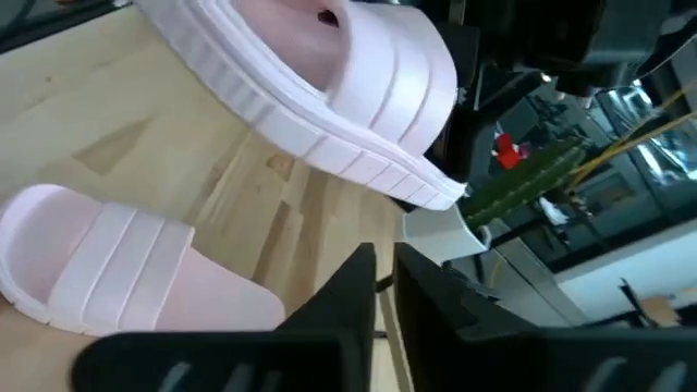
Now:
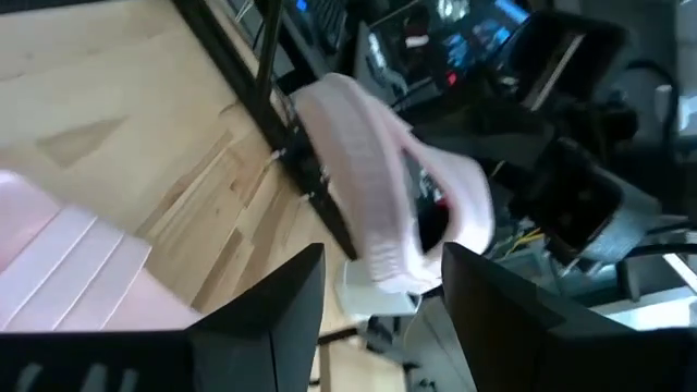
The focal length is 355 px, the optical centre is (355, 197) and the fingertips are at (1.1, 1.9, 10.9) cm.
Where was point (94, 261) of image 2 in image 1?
[141, 248]
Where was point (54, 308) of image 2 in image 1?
[117, 295]
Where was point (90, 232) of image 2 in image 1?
[133, 223]
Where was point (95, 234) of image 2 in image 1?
[137, 224]
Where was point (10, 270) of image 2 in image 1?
[71, 267]
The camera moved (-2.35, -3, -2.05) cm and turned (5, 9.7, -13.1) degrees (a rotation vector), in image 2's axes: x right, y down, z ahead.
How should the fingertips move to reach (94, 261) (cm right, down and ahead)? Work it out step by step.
In image 1: (141, 248)
Lens distortion: small
With the camera's turn undone = (141, 248) rotated by (-5, -9.7, 13.1) degrees = (35, 224)
Disparity in x = 35 - 94 = -59 px
Pixels from centre = 35 - 355 = -320 px
Depth = (focal length * move right - pixels from centre * move ahead) / disparity = (355 * (-2.35) - (-320) * (-2.05)) / (-59) = (-834.25 - 656) / (-59) = -1490.25 / (-59) = 25.3 cm
Right of the camera: about -18.9 cm
Down from the camera: about 4.7 cm
Offset = (right, down, depth) - fingertips = (-18.9, 4.7, 25.3) - (1.1, 1.9, 10.9) = (-20.0, 2.8, 14.4) cm
Between the fingers? no
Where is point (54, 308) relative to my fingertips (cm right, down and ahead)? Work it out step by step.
In image 1: (117, 295)
Lens distortion: small
With the camera's turn undone = (117, 295) rotated by (-5, -9.7, 13.1) degrees = (-14, 272)
Disparity in x = -14 - 54 = -68 px
Pixels from centre = -14 - 355 = -369 px
Depth = (focal length * move right - pixels from centre * move ahead) / disparity = (355 * (-2.35) - (-369) * (-2.05)) / (-68) = (-834.25 - 756.45) / (-68) = -1590.7 / (-68) = 23.4 cm
Right of the camera: about -20.1 cm
Down from the camera: about 7.5 cm
Offset = (right, down, depth) - fingertips = (-20.1, 7.5, 23.4) - (1.1, 1.9, 10.9) = (-21.2, 5.6, 12.5) cm
Between the fingers? no
